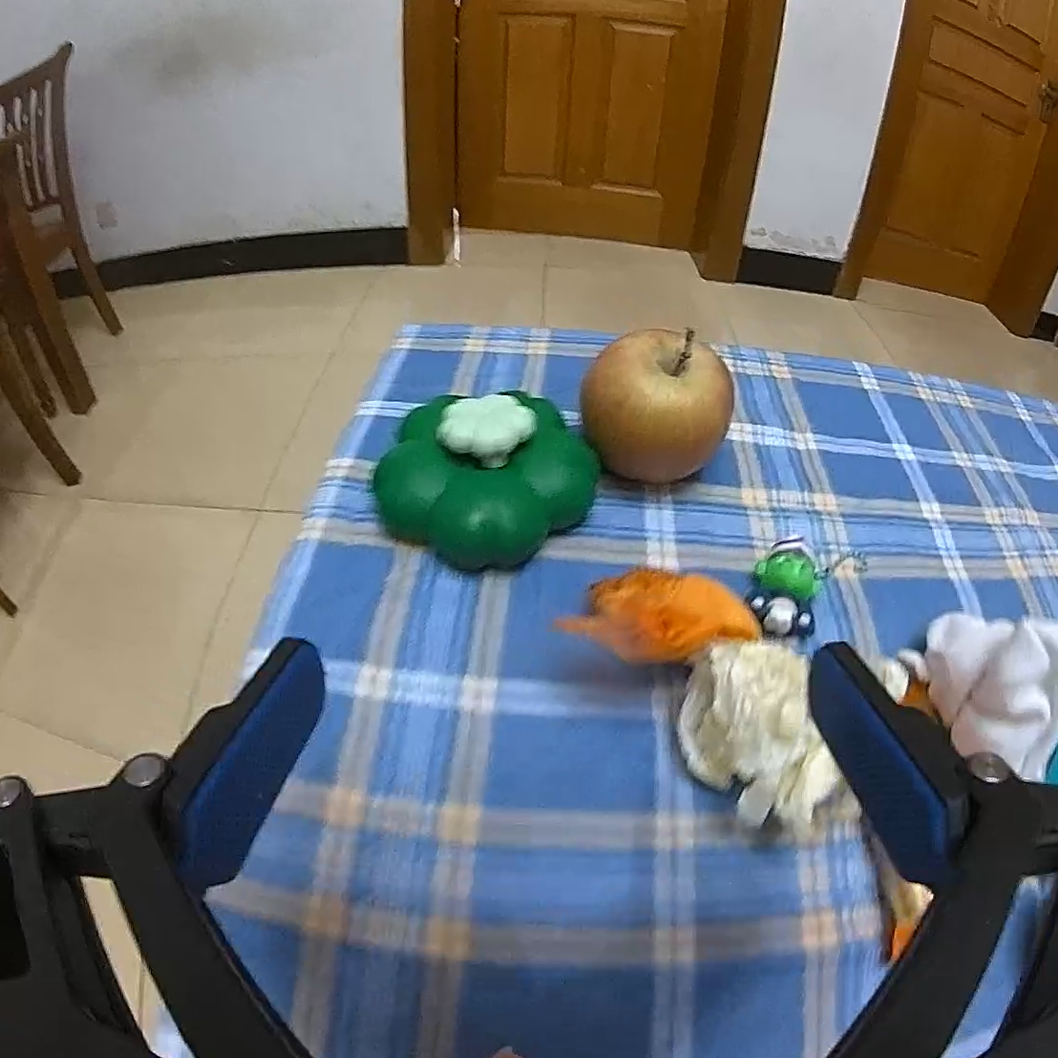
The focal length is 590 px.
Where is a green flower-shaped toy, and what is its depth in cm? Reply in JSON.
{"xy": [478, 480], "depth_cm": 22.9}
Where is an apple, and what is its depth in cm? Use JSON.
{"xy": [659, 394], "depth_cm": 23.7}
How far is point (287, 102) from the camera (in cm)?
125.3
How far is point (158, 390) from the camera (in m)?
1.199
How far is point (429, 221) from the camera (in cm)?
158.2
